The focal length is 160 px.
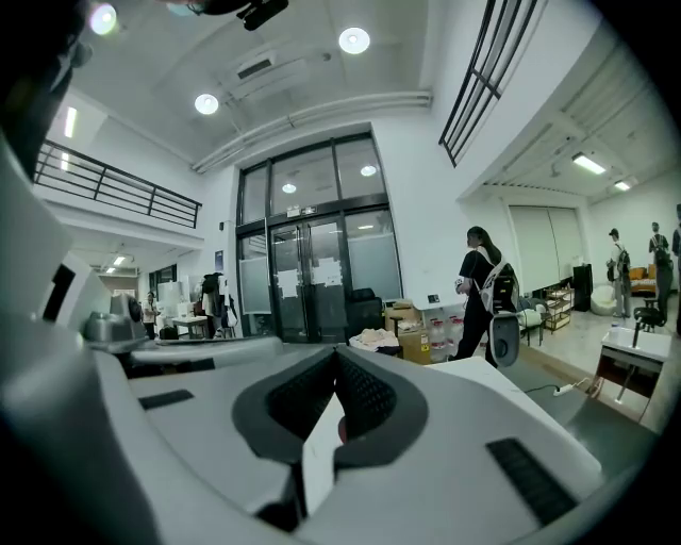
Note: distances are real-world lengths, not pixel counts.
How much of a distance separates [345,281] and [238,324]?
2.66 meters

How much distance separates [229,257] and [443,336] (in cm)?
429.4

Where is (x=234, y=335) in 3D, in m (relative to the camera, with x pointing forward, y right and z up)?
(3.030, -2.286, -1.441)

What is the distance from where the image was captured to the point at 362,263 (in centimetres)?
292.6

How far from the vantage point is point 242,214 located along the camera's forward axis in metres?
3.56

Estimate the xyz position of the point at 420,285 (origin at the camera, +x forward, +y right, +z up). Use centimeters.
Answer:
(244.5, 132.6, -25.5)

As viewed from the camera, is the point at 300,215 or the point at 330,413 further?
the point at 300,215

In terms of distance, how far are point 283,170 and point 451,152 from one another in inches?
142.63

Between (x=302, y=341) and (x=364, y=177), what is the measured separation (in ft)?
11.76

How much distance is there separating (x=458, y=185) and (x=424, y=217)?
84.7cm

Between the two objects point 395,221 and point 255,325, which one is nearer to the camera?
point 395,221

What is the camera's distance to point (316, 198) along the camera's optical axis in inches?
125.14

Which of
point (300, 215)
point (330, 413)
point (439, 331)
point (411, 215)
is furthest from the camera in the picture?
point (300, 215)

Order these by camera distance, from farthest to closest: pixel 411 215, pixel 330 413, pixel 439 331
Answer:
pixel 411 215
pixel 439 331
pixel 330 413

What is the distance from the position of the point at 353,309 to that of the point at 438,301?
1215 mm

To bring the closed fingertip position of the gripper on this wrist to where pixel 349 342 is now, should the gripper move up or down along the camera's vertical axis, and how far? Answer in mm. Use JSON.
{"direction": "down", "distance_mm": 745}

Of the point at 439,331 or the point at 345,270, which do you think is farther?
the point at 345,270

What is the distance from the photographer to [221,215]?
3301 millimetres

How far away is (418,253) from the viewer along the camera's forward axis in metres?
2.48

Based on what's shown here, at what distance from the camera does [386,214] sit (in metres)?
2.89

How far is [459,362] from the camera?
1.884ft

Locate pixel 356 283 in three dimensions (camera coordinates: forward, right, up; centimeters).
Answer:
(292.1, 32.7, -24.9)

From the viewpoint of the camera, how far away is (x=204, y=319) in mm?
2244

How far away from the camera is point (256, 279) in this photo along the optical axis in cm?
338.7

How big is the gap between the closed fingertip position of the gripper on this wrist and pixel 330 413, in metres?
0.54

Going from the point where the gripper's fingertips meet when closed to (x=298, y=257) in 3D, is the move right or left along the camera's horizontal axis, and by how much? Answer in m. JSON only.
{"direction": "left", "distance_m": 0.811}

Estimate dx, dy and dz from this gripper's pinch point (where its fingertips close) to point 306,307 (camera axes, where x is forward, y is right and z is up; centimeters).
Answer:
(298.9, -62.5, -67.7)
